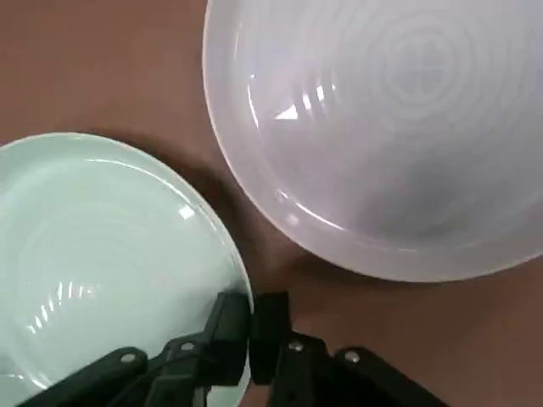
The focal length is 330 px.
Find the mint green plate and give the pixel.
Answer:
(109, 246)

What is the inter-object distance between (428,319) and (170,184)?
148mm

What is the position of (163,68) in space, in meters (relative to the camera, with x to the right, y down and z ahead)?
(-0.055, -0.069, 0.163)

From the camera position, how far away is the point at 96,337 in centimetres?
19.4

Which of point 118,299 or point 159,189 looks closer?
point 159,189

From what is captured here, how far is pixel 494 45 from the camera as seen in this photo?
0.458ft

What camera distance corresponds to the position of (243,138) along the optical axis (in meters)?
0.16

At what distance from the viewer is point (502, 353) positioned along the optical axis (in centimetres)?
16.6

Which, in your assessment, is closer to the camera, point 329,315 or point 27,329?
point 329,315

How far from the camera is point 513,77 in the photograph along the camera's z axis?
0.462 feet

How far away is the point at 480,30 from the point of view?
13.9 centimetres

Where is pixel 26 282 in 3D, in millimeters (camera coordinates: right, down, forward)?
(-146, 45, 192)

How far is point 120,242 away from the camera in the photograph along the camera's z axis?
0.584 feet

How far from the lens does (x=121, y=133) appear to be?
172 mm

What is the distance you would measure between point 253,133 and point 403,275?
96 mm

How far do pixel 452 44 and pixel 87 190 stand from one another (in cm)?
18.8

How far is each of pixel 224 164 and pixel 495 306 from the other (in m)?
0.15
